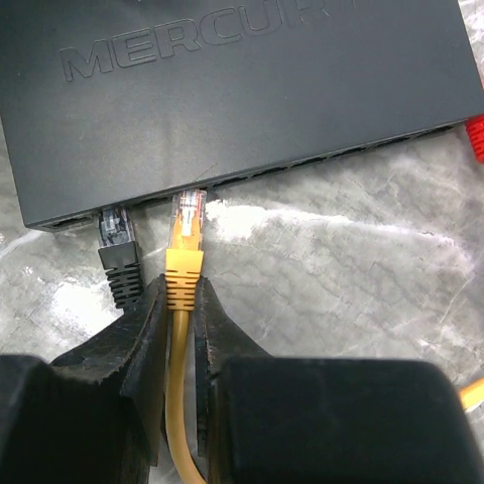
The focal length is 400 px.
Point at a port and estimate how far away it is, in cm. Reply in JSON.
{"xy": [190, 192], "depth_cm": 13.9}
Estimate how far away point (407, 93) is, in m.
0.130
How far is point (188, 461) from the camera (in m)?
0.141
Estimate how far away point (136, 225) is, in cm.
15.4
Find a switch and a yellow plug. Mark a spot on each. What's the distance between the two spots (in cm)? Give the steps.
Switch: at (239, 100), depth ≈ 13.1 cm
Yellow plug: at (188, 217), depth ≈ 14.2 cm
Difference in the image plane ≈ 4.2 cm
Depth difference = 14.2 − 13.1 = 1.1 cm
Total distance = √(difference in the image plane² + depth difference²) = √(4.2² + 1.1²) = 4.3 cm
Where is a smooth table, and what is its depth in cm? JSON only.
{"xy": [349, 262], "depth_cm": 15.3}
